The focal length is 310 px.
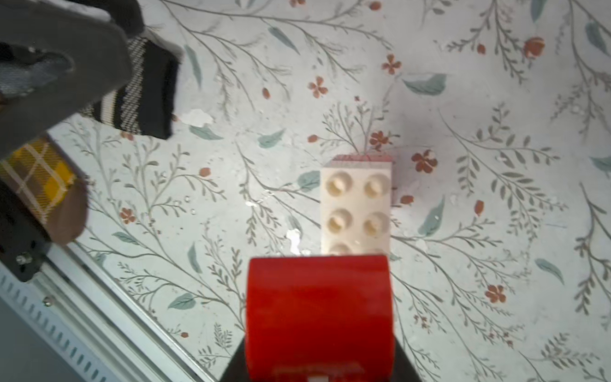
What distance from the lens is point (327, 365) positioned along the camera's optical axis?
72 mm

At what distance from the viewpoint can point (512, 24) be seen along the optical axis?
186mm

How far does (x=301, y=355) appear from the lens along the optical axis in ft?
0.233

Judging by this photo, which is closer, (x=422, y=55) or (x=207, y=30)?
(x=422, y=55)

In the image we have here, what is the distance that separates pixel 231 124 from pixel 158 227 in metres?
0.122

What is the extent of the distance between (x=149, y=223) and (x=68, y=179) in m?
0.090

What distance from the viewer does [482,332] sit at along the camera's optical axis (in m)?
0.236

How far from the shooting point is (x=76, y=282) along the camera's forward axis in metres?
0.346

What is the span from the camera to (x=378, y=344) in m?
0.070

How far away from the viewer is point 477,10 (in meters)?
0.190

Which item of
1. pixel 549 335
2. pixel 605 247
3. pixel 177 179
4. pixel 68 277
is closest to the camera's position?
pixel 605 247

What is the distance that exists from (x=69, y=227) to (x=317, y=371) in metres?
0.340

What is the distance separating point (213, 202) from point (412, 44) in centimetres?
19.9

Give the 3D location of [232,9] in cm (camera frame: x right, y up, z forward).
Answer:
(-5.6, 13.1, 23.5)

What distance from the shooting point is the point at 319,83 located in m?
0.229

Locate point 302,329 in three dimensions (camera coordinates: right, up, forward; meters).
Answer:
(0.000, -0.028, 0.071)

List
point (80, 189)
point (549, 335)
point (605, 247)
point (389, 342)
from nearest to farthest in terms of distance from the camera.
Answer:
point (389, 342) < point (605, 247) < point (549, 335) < point (80, 189)

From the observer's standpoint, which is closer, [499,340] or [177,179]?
[499,340]

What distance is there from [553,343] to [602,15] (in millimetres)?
208

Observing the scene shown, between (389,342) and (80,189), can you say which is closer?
(389,342)

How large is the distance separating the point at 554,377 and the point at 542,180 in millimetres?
140

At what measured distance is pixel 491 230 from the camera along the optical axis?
21.8 cm

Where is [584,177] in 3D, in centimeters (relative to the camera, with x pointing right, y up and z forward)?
(18.4, 0.9, 19.4)
